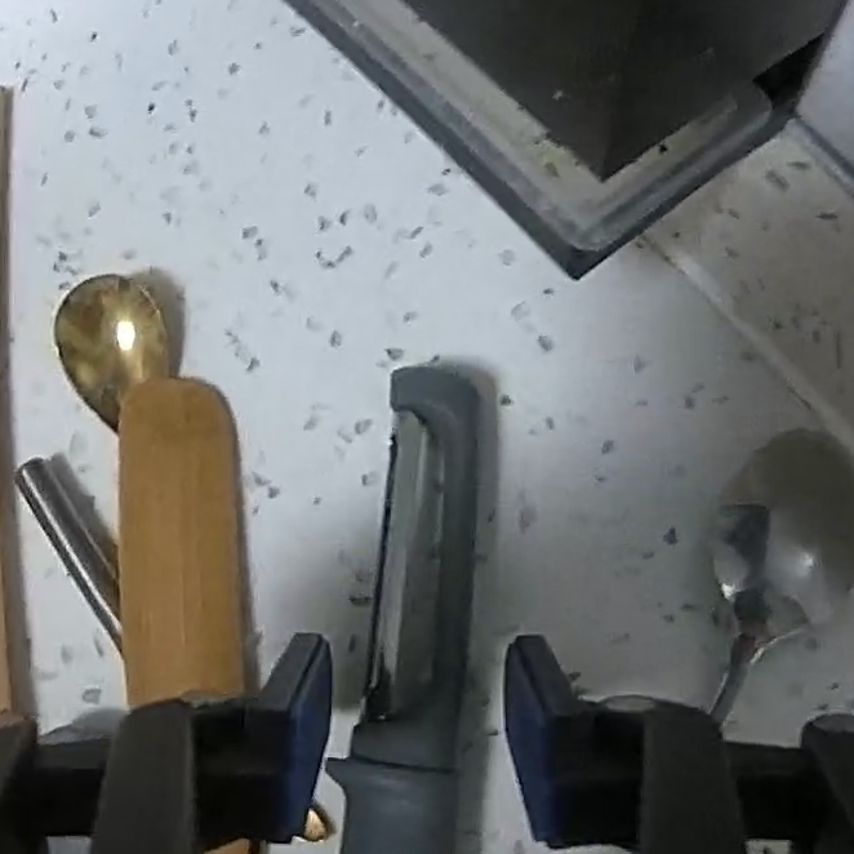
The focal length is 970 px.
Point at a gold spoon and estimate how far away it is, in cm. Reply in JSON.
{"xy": [106, 334], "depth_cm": 19.8}
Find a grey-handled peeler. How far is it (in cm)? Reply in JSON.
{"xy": [427, 539], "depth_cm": 18.6}
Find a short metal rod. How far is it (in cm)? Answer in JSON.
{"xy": [70, 529], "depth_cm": 19.1}
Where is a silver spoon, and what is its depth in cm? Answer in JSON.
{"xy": [786, 539], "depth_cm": 18.9}
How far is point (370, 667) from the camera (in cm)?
18.2
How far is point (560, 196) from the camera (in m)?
0.155
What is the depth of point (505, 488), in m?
0.198
